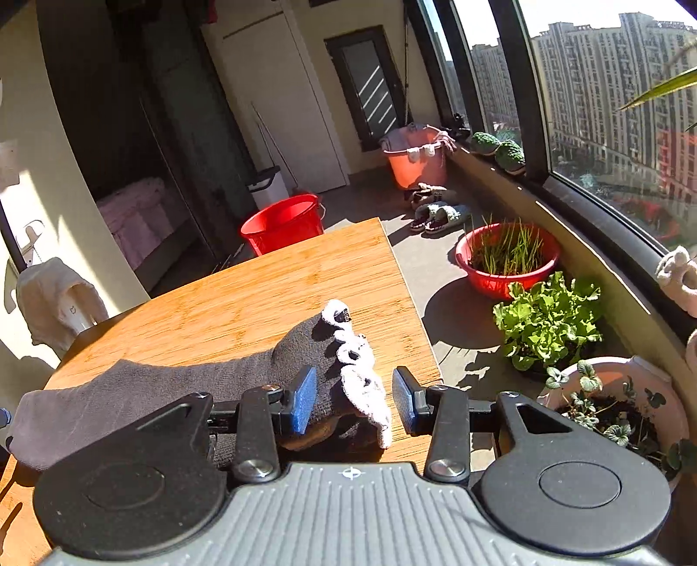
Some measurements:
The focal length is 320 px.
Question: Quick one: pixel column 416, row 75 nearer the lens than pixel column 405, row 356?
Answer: No

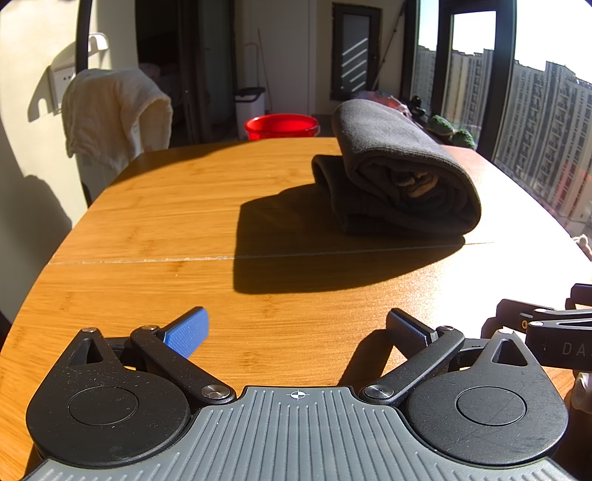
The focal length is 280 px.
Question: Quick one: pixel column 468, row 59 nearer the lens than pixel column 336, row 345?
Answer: No

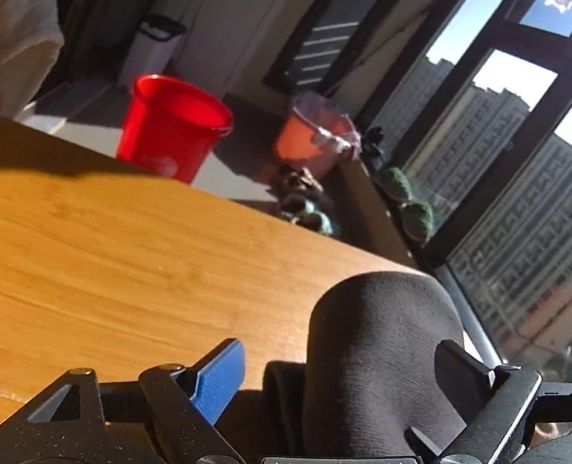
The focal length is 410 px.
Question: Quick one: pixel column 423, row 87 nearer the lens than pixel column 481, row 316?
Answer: No

